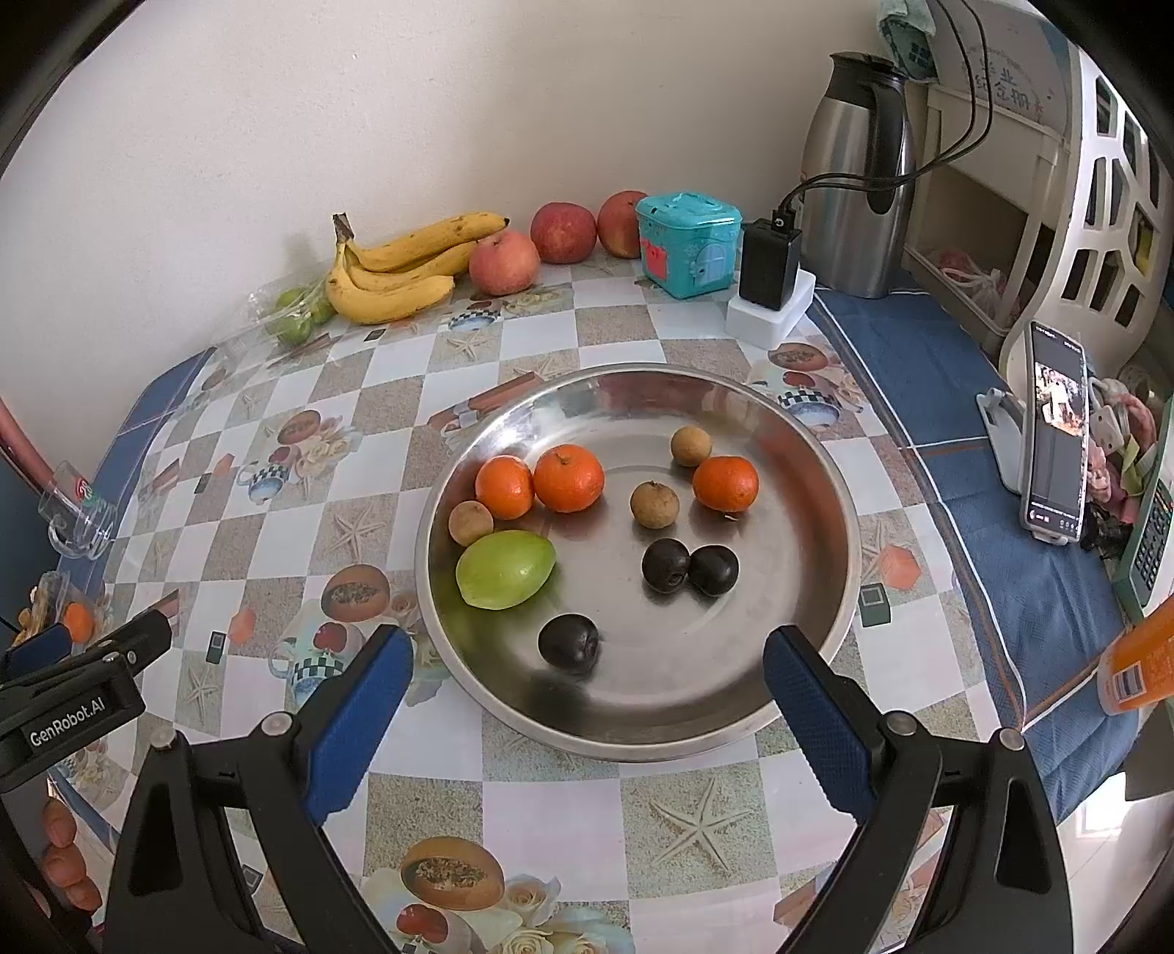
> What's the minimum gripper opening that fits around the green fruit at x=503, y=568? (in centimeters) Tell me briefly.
Width-wise, the green fruit at x=503, y=568 comes in at 5.2 cm.
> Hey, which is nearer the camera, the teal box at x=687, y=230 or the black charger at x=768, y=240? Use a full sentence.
Comparing the teal box at x=687, y=230 and the black charger at x=768, y=240, the smaller distance from the camera belongs to the black charger.
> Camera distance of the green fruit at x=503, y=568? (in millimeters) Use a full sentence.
From where the picture was taken, the green fruit at x=503, y=568 is about 217 mm away.
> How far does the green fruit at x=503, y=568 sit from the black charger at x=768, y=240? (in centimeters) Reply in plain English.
Straight-line distance, the black charger at x=768, y=240 to the green fruit at x=503, y=568: 29.3 cm.
